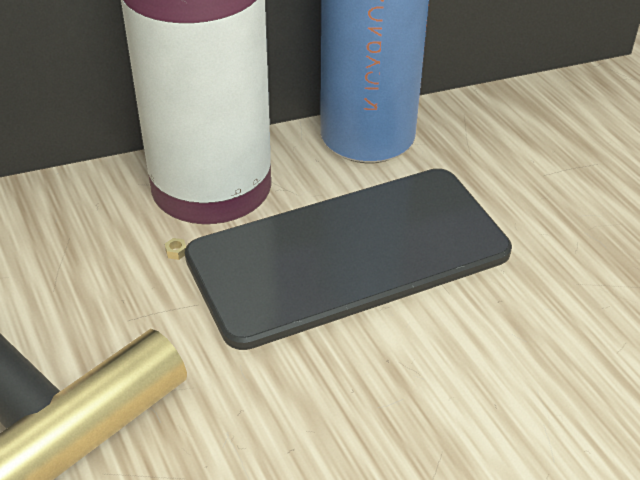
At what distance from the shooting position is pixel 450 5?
1.706ft

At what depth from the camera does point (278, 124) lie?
536 mm

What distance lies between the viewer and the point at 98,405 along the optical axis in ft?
1.20

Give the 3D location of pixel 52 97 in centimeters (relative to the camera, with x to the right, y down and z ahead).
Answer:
(-13.6, -7.3, 47.8)

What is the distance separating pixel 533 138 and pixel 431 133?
5.7cm

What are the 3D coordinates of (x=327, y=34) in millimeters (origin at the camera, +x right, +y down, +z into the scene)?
(4, -102, 467)

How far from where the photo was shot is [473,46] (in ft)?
1.79

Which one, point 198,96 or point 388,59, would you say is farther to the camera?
point 388,59

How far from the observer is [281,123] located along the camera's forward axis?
53.6 centimetres

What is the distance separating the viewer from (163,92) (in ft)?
1.39

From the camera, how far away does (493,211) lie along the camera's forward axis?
0.48m

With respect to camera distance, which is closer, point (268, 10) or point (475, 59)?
point (268, 10)

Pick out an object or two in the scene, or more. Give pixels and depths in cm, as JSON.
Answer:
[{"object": "phone", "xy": [342, 256], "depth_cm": 44.8}]

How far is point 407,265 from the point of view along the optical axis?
0.44 metres

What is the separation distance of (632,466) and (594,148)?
0.673 ft

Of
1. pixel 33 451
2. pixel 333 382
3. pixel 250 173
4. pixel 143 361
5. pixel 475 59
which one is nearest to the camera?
pixel 33 451

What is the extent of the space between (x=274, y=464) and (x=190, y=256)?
11.8 cm

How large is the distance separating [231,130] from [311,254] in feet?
0.23
